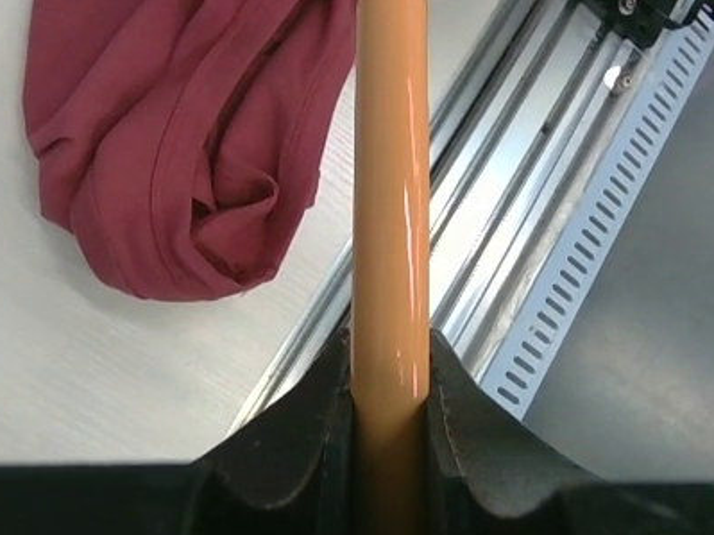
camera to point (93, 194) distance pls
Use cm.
~32.3 centimeters
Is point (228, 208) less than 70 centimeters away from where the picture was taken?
yes
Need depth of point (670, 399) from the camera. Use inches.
~19.2 inches
